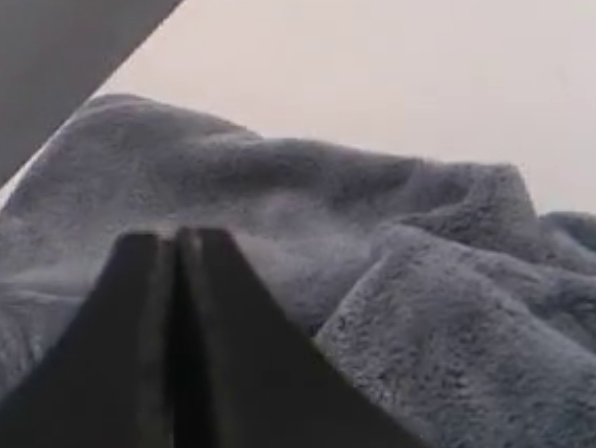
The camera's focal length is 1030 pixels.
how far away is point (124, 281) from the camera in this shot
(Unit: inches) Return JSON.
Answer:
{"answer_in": 4.0}
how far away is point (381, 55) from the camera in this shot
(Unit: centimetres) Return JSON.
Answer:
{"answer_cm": 47.8}
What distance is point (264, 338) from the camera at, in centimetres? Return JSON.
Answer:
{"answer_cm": 9.2}
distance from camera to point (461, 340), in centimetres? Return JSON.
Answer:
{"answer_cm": 28.7}
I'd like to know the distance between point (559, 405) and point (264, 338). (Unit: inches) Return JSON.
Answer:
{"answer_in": 7.9}
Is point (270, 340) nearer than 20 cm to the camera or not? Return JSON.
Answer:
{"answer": true}
